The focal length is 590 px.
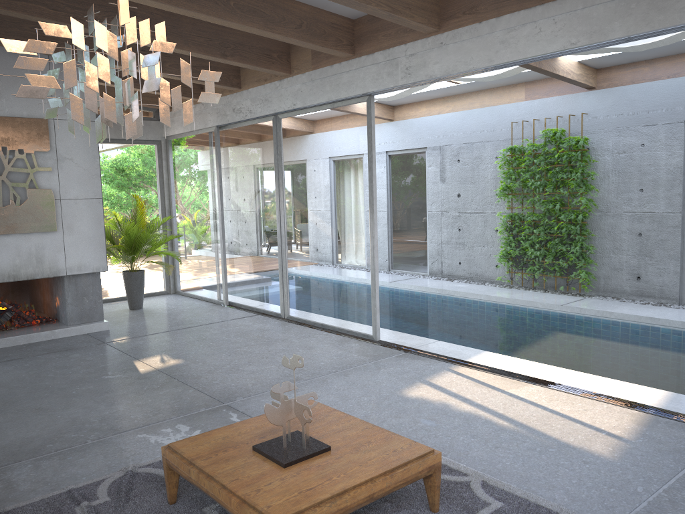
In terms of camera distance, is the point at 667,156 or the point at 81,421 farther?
the point at 667,156

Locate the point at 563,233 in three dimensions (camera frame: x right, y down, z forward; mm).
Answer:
(3381, -363, 9072)

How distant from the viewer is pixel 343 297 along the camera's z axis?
7120 millimetres

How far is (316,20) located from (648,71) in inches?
199

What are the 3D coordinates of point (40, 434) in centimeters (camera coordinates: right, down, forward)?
(-222, 130, 436)

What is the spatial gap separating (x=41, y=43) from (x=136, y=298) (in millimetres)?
7416

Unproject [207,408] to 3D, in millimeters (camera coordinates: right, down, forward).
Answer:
(-1094, 1224, 4793)

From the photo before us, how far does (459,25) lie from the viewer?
17.3 feet

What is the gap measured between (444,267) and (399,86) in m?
5.75

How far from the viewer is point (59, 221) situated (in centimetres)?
730

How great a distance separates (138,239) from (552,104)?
6.73 metres

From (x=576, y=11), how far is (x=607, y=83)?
4.76 metres

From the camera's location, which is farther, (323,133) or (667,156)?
(667,156)

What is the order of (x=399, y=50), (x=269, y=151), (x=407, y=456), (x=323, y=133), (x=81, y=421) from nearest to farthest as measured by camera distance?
1. (x=407, y=456)
2. (x=81, y=421)
3. (x=399, y=50)
4. (x=323, y=133)
5. (x=269, y=151)

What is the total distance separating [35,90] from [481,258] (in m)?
9.21

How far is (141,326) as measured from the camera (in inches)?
310

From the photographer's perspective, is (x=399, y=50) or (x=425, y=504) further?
(x=399, y=50)

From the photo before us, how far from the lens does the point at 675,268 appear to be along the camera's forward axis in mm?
8110

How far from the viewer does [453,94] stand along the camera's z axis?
10720mm

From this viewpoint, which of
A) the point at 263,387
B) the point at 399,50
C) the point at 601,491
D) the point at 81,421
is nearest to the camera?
the point at 601,491

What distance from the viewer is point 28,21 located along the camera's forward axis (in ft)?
21.0

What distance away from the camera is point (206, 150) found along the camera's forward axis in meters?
9.20

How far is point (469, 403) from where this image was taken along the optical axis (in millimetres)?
4695
